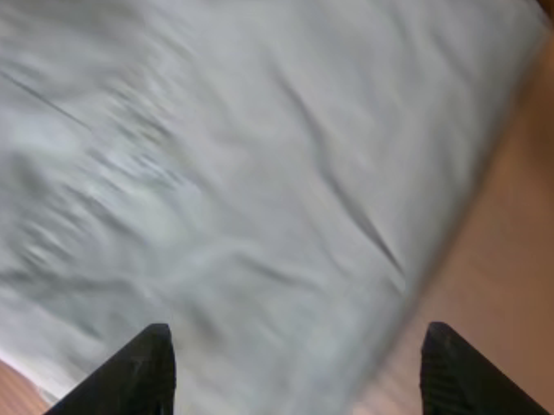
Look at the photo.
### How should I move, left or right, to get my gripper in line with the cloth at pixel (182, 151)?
left

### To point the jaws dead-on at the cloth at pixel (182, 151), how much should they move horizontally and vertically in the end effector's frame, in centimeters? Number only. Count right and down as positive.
[-6.0, 3.4]

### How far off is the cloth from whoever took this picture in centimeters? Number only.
27.5

